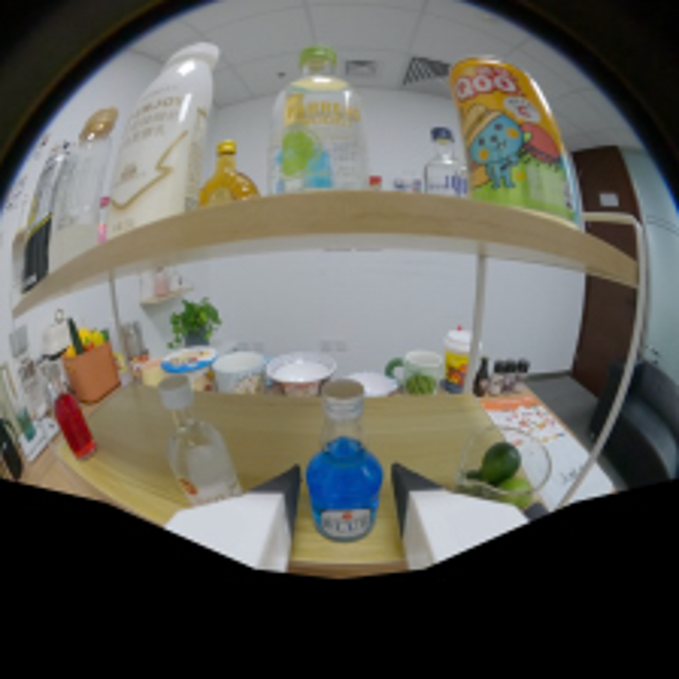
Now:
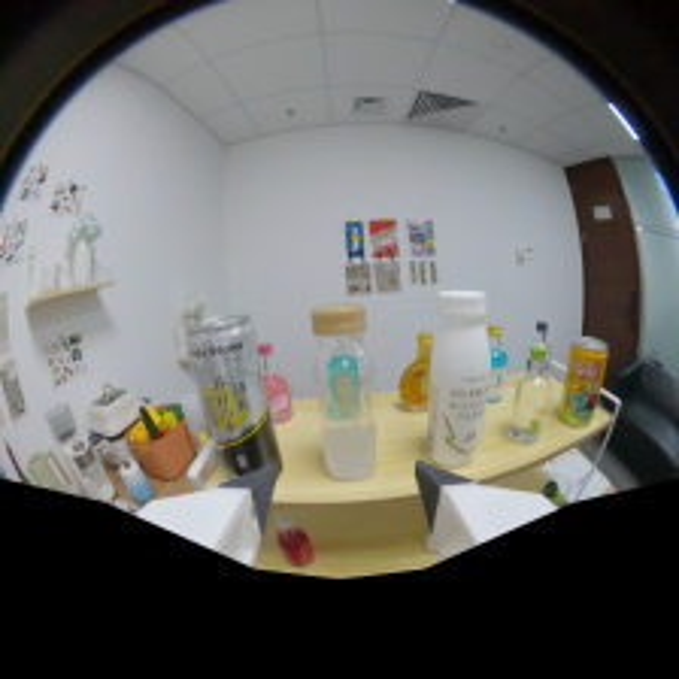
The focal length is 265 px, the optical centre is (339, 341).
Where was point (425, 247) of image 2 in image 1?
hidden
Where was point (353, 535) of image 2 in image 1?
[142, 446]
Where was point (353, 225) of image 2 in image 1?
hidden
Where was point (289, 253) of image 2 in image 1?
hidden
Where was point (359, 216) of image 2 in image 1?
hidden
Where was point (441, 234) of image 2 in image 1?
hidden
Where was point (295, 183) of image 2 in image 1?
hidden
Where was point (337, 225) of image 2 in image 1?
hidden
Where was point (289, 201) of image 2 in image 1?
hidden
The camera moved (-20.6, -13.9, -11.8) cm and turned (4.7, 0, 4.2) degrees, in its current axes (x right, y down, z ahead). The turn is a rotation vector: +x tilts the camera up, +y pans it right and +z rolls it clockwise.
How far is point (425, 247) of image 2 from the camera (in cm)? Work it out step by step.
Same point in image 1: hidden, so can't triangulate
Depth by eye ≈ 188.2 cm
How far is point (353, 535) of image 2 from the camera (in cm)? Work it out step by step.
Same point in image 1: (142, 446)
Lens distortion: too large to triangulate
Depth by eye ≈ 29.9 cm
